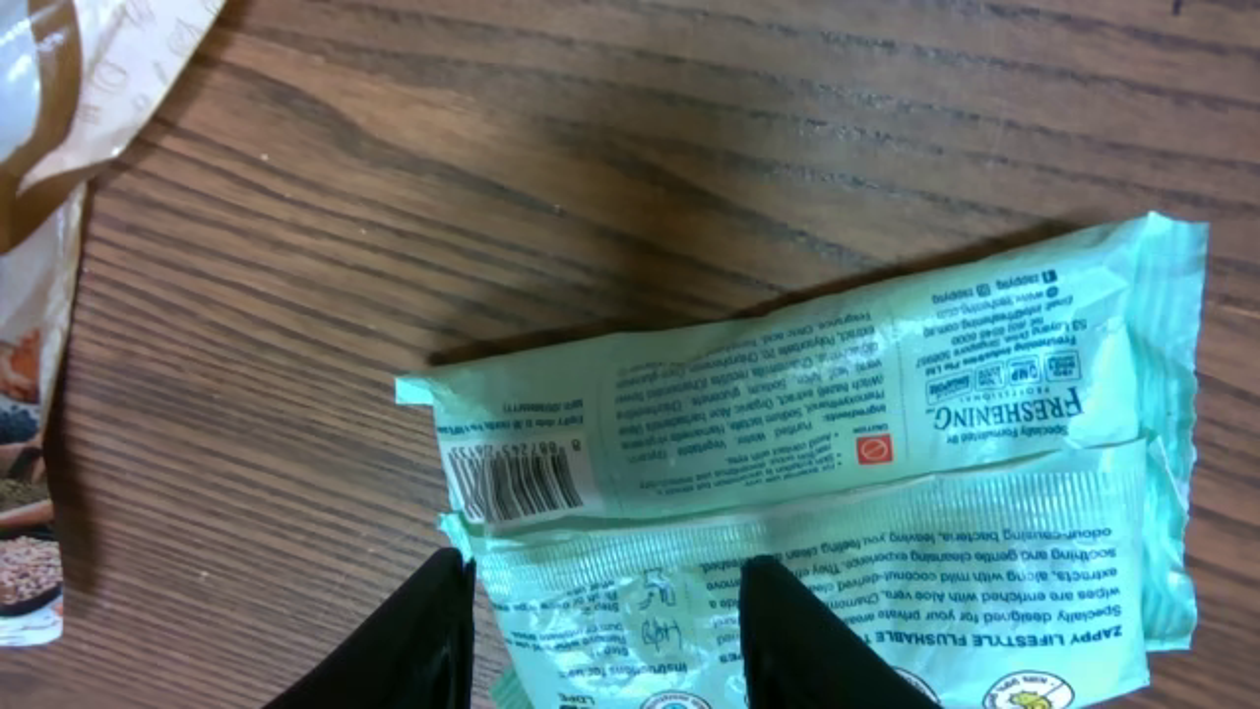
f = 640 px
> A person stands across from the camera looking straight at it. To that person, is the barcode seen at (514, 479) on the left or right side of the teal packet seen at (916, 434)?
Right.
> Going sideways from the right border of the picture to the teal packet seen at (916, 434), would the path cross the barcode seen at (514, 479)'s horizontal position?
No.
